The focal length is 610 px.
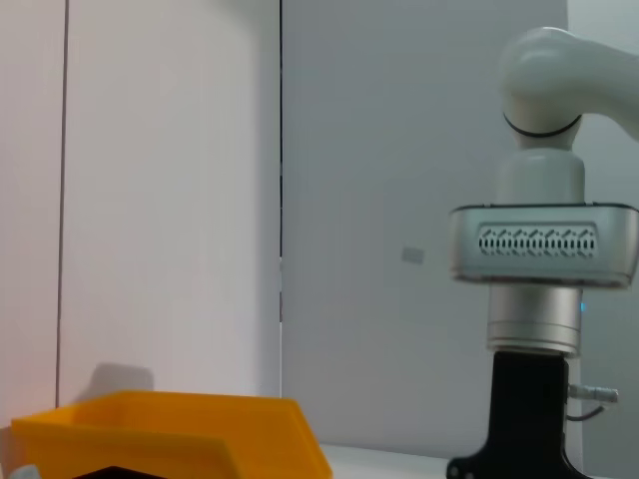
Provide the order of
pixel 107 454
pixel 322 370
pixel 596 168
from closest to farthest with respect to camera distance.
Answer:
pixel 107 454, pixel 322 370, pixel 596 168

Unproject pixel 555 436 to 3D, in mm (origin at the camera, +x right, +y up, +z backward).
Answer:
(164, -132, -414)

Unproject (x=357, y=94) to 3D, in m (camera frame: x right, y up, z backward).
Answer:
(0.064, 0.211, -0.869)

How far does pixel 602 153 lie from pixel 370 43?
4.711 feet

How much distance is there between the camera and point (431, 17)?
83.4 centimetres

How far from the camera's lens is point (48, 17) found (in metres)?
0.533

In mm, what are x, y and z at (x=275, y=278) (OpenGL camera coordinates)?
(-55, -54, -881)

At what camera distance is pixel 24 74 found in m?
0.509

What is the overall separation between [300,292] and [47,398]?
16.69 inches

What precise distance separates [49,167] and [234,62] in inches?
13.65

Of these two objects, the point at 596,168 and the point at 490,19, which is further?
the point at 596,168

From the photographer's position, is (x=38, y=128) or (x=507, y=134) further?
(x=507, y=134)

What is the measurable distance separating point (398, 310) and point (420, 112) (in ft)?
0.895

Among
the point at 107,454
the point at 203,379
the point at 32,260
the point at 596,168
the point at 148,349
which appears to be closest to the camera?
the point at 107,454

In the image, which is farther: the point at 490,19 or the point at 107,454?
the point at 490,19

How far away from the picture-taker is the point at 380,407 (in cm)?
82.7

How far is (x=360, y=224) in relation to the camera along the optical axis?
856 millimetres

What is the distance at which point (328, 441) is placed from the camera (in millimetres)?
850

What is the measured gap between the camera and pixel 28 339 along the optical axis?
503mm

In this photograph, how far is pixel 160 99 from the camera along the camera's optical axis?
0.665 meters

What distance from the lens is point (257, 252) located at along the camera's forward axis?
0.837 meters

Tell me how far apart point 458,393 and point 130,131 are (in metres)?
0.513

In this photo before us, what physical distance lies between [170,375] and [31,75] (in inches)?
13.07
